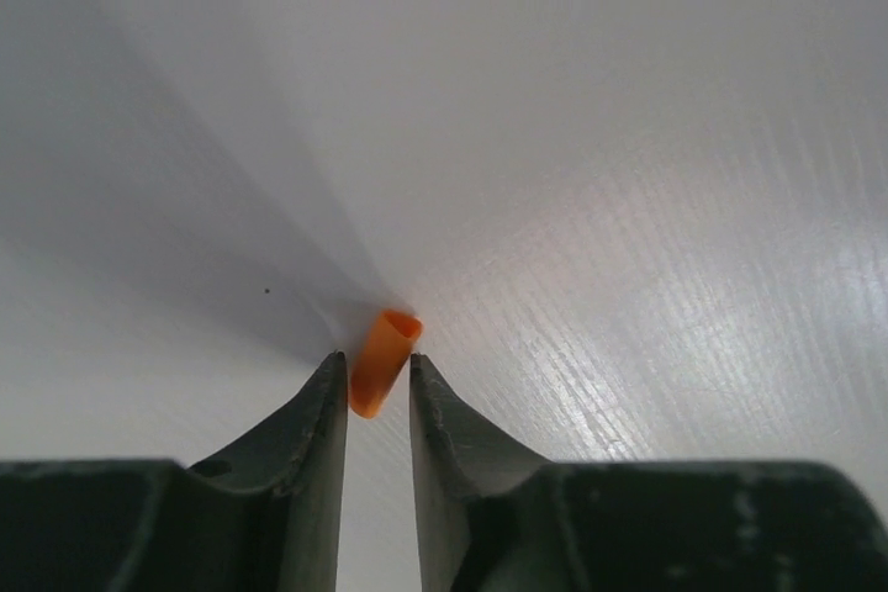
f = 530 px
Input: Determine whether the orange pen cap near 386,349 is narrower than 3 cm. True or false?
Output: true
